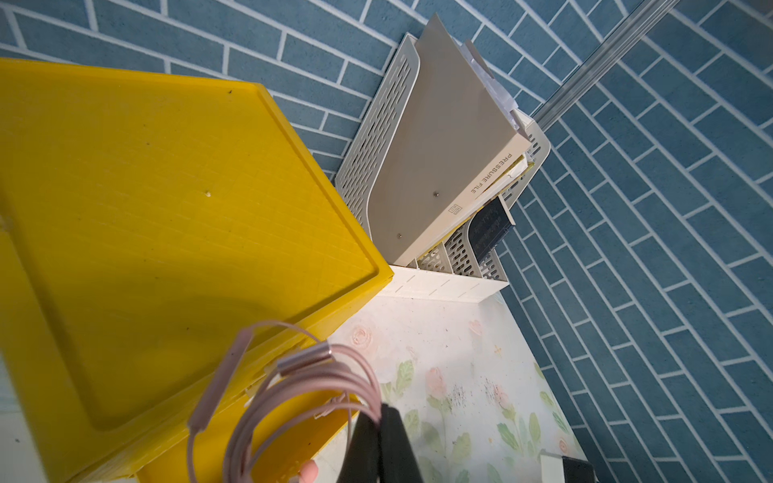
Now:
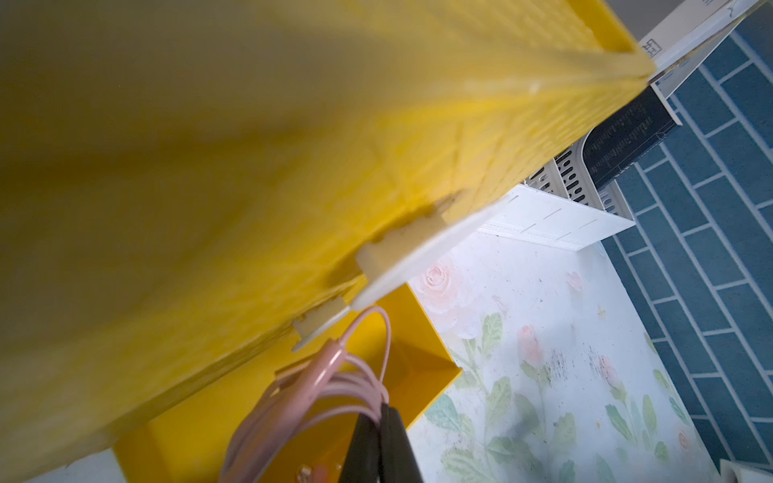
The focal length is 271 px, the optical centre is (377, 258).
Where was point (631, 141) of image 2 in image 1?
[493, 230]
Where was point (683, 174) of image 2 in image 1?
[544, 243]
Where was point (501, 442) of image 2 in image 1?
hidden
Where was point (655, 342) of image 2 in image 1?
[544, 369]
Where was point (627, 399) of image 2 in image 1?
[516, 418]
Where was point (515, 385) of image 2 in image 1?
[422, 415]
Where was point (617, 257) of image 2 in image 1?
[514, 303]
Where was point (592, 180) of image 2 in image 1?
[475, 255]
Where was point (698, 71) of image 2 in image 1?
[542, 174]
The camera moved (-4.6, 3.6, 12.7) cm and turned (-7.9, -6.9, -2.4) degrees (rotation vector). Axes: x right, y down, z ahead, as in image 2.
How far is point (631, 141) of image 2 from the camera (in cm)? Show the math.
In image 1: (493, 230)
Lens distortion: small
With the camera's turn undone = (493, 230) rotated by (7.9, 6.9, 2.4) degrees = (539, 194)
Disparity in x = 539 − 631 = -92 px
Pixels from centre = 539 − 377 = 162 px
Depth = (focal length × move right − pixels from centre × move ahead) / disparity = (271 × (-4.6) − 162 × 12.7) / (-92) = (-1246.6 − 2057.4) / (-92) = -3304 / (-92) = 35.9 cm
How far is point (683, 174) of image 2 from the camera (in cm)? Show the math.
In image 1: (544, 243)
Lens distortion: small
With the camera's turn undone = (544, 243) rotated by (7.9, 6.9, 2.4) degrees = (598, 210)
Disparity in x = 598 − 683 = -85 px
Pixels from centre = 598 − 377 = 221 px
Depth = (focal length × move right − pixels from centre × move ahead) / disparity = (271 × (-4.6) − 221 × 12.7) / (-85) = (-1246.6 − 2806.7) / (-85) = -4053.3 / (-85) = 47.7 cm
